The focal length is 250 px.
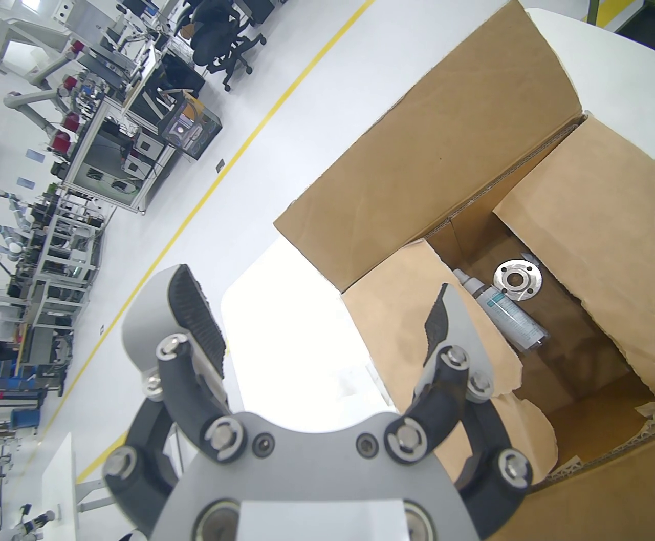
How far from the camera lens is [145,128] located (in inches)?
97.07

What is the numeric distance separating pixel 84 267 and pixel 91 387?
1.84 m

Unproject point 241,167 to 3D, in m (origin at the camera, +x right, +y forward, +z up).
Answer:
(-0.634, 2.005, 0.866)

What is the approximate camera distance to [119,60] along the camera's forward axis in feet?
7.80

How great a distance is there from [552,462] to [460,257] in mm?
266

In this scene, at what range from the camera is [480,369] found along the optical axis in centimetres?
8.2

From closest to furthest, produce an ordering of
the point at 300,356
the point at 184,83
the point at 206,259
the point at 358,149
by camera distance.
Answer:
the point at 358,149
the point at 300,356
the point at 206,259
the point at 184,83

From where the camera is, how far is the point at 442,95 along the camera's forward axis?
218 millimetres

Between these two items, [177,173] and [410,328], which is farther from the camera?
[177,173]

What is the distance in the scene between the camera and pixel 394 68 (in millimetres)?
1379

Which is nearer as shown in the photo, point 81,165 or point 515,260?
point 515,260

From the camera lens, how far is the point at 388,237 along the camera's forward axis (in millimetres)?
280

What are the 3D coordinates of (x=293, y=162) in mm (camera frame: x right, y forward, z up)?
(-165, 1650, 741)

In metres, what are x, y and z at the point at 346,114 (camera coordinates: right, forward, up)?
(0.173, 1.494, 0.977)

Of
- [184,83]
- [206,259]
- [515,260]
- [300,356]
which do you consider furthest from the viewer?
[184,83]

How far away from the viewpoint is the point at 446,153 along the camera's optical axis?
0.24m

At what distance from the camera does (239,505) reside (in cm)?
5.1

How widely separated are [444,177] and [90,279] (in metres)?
5.09

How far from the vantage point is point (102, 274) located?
3.47 meters

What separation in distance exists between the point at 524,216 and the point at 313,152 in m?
1.52

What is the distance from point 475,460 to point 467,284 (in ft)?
1.06

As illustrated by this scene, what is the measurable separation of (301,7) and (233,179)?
1.87 metres
